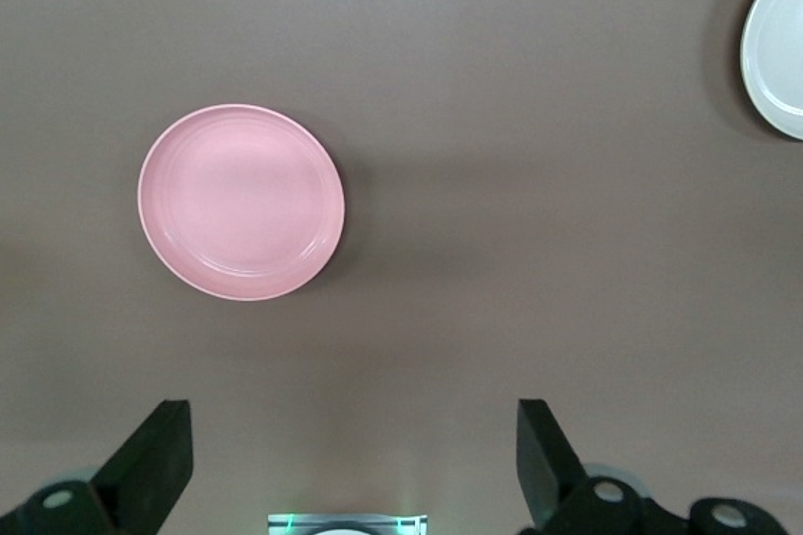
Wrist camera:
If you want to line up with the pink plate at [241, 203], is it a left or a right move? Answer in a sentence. The answer is left.
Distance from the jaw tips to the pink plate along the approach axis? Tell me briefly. 39.3 cm or so.
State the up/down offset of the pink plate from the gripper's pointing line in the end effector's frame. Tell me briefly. Estimate: 2.8 cm up.
